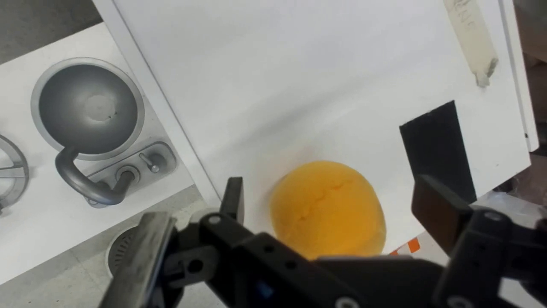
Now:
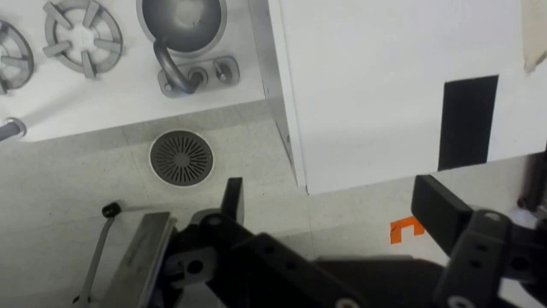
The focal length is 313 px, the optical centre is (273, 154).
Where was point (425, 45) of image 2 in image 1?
[361, 91]
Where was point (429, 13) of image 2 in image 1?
[352, 55]
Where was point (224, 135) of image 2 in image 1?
[186, 217]
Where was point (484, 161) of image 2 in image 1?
[475, 197]
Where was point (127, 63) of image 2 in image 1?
[39, 184]
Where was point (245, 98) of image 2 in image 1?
[188, 182]
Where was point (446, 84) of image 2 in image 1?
[401, 127]
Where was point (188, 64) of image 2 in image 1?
[112, 164]
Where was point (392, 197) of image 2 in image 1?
hidden
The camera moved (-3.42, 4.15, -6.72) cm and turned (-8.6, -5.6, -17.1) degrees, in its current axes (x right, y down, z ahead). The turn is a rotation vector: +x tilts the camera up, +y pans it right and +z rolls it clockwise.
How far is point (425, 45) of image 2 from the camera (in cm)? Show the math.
Match in image 1: (361, 91)
Lens distortion: small
With the camera's turn undone = (361, 91) rotated by (8.6, 5.6, 17.1) degrees = (422, 74)
Shift in y = 74 − 45 = 29 px
Pixels from centre = 74 − 154 = -80 px
Depth = (focal length × move down − pixels from centre × move ahead) / shift = (313 × 4.15 − (-80) × (-6.72)) / 29 = (1298.95 − 537.6) / 29 = 761.35 / 29 = 26.3 cm
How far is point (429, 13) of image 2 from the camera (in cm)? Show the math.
Match in image 1: (352, 55)
Lens distortion: small
With the camera's turn undone = (352, 55) rotated by (8.6, 5.6, 17.1) degrees = (426, 32)
Shift in y = 32 − 13 = 19 px
Pixels from centre = 32 − 154 = -122 px
Depth = (focal length × move down − pixels from centre × move ahead) / shift = (313 × 4.15 − (-122) × (-6.72)) / 19 = (1298.95 − 819.84) / 19 = 479.11 / 19 = 25.2 cm
